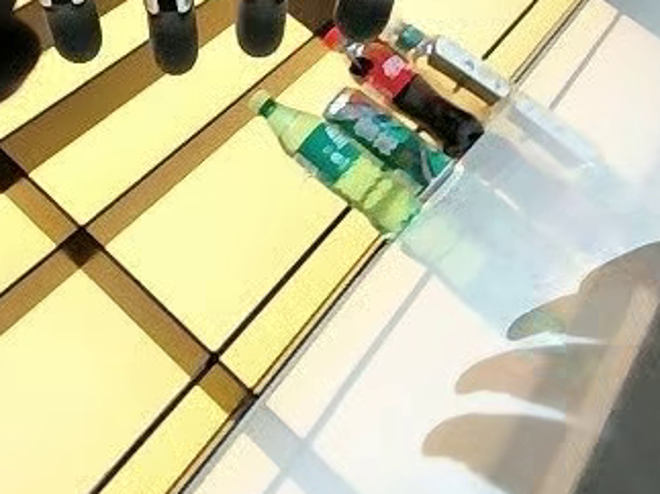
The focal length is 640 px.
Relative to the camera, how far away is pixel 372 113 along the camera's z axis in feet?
2.567

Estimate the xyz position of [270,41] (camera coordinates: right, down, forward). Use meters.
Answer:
(-0.017, -0.060, 0.189)

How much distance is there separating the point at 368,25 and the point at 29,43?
130 mm

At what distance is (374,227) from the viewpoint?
2.682 ft

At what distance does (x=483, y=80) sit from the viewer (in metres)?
0.867

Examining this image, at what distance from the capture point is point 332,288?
2.499 feet

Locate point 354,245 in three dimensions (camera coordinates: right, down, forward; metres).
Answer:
(0.027, -0.002, 0.798)

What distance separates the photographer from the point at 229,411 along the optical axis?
665 mm

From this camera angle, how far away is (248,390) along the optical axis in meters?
0.677

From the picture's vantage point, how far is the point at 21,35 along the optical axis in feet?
0.203

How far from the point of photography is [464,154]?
31.23 inches

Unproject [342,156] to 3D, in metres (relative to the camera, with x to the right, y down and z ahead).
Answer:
(0.013, -0.102, 0.739)

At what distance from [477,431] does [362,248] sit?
0.574 meters

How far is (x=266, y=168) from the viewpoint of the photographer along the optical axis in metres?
0.811
